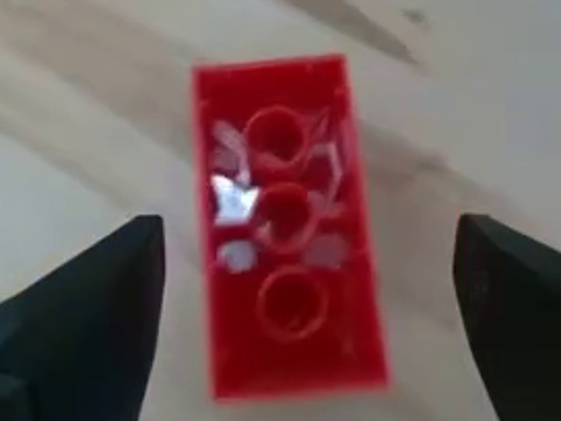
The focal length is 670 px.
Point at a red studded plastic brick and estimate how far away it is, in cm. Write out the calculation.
Pixel: (289, 261)
Endpoints: (273, 62), (301, 395)
Span in pixels = √((301 − 273)² + (395 − 62)²) = 334 px
Physical span ≈ 6.4 cm
Distance = focal length × physical span / span in pixels = 670 × 6.4 / 334 = 12.8 cm
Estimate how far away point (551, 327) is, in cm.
7.7
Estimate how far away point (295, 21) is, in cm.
16.3
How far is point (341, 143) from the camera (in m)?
0.131
